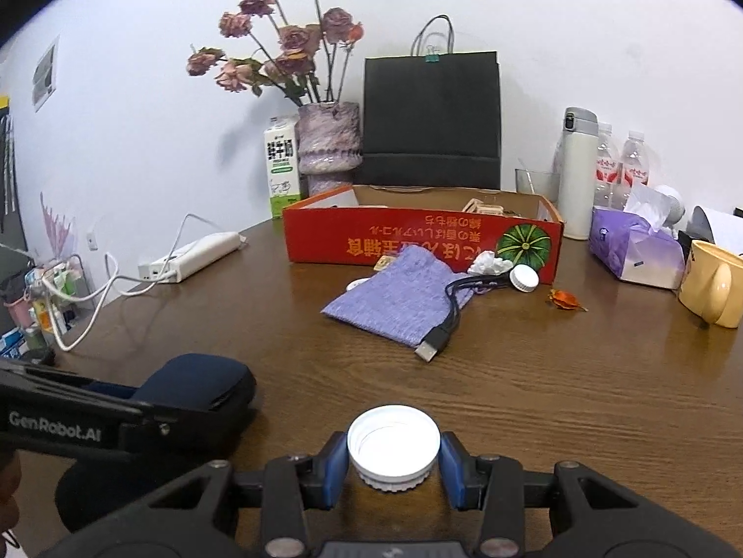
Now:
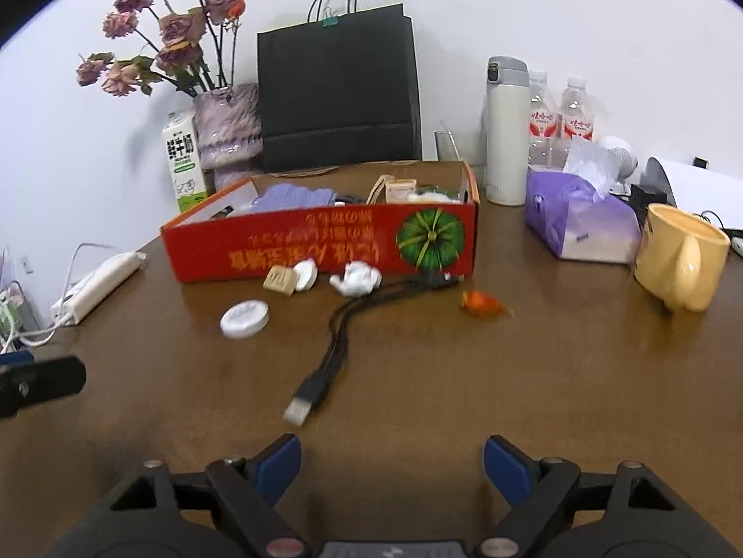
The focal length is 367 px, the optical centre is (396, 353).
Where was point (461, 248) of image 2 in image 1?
[547, 259]
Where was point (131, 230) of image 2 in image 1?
[212, 222]
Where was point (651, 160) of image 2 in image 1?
[697, 208]
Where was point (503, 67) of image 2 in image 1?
[577, 117]
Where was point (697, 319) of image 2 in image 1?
[729, 334]
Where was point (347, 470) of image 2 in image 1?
[476, 391]
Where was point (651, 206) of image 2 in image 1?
[694, 241]
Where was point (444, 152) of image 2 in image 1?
[521, 187]
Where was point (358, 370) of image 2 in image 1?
[473, 332]
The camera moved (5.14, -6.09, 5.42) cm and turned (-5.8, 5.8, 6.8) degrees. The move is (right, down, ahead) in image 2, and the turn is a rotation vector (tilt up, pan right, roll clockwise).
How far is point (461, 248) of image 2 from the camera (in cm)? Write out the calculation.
Same point in image 1: (547, 259)
Lens distortion: too large to triangulate
Depth ≈ 29.4 cm
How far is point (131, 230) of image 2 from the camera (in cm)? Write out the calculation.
Same point in image 1: (212, 222)
Lens distortion: too large to triangulate
Depth ≈ 74.6 cm
